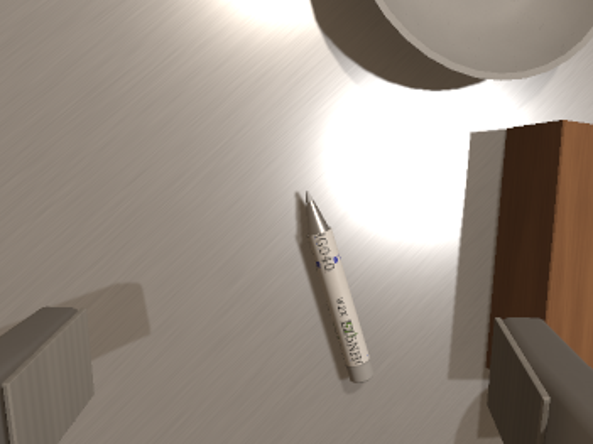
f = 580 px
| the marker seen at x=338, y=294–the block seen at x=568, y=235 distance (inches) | 3.9 |
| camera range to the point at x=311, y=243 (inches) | 9.5 |
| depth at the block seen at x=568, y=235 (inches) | 9.3 |
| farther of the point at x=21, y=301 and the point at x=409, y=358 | point at x=409, y=358 |
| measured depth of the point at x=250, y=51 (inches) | 9.4 |
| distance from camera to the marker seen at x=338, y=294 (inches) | 9.6 |
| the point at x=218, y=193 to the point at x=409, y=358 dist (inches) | 4.5 |
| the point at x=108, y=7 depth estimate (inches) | 8.8 |
